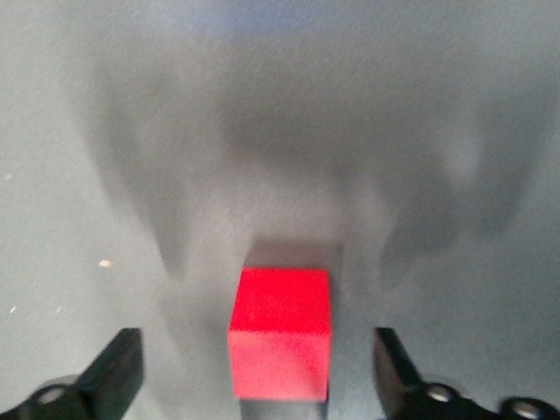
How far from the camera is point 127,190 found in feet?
0.509

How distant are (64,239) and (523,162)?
0.179m

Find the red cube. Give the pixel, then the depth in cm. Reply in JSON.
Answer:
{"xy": [279, 332], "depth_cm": 14.1}

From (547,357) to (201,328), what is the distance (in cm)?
15.6

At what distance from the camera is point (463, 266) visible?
0.163 meters

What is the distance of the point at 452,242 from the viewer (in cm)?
15.8

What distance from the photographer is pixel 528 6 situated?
119 millimetres

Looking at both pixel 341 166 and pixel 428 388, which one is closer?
pixel 428 388

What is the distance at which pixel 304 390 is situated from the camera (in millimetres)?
153

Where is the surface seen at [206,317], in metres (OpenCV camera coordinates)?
(-0.033, 0.048, 0.183)

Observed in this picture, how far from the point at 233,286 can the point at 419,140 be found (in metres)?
0.095

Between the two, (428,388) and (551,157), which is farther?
(551,157)

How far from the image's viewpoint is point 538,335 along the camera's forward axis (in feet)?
0.581

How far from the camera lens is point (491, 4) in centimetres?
12.0

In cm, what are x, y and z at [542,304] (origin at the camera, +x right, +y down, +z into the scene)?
(10.9, 3.9, 16.9)

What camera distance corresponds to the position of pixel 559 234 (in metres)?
0.154

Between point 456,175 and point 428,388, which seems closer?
point 428,388

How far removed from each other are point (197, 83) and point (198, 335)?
0.373 feet
